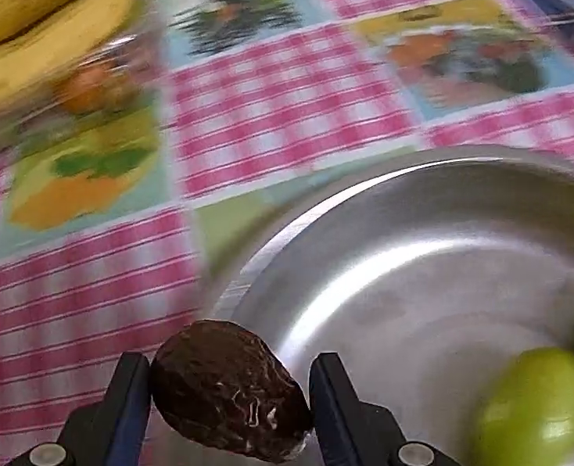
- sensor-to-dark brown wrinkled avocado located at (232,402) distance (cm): 10.7
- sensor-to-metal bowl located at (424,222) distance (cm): 20.0
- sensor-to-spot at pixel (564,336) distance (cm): 17.6
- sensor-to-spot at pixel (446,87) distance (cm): 24.5
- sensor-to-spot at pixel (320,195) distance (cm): 19.2
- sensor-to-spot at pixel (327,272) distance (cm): 19.5
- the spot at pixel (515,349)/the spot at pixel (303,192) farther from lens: spot at pixel (303,192)
